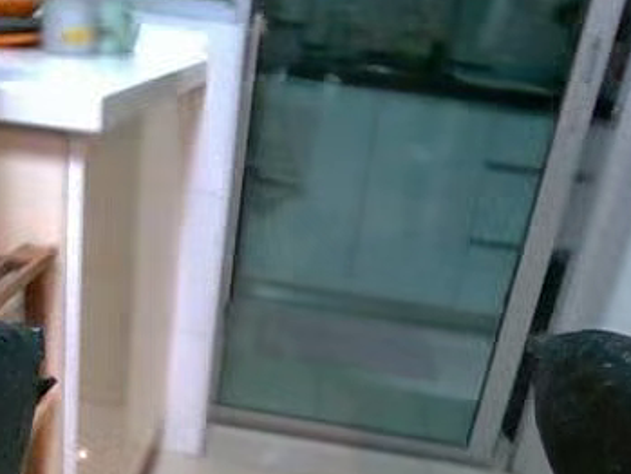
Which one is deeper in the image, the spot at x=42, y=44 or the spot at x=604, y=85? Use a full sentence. As for the spot at x=604, y=85 and the spot at x=42, y=44, the farther away is the spot at x=604, y=85.
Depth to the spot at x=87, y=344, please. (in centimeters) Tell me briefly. The spot at x=87, y=344 is at a depth of 81.3 cm.
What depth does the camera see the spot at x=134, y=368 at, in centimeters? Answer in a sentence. The distance between the camera and the spot at x=134, y=368 comes out to 102.0 cm.
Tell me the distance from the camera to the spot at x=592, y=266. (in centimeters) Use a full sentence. The camera sees the spot at x=592, y=266 at a depth of 124.2 cm.
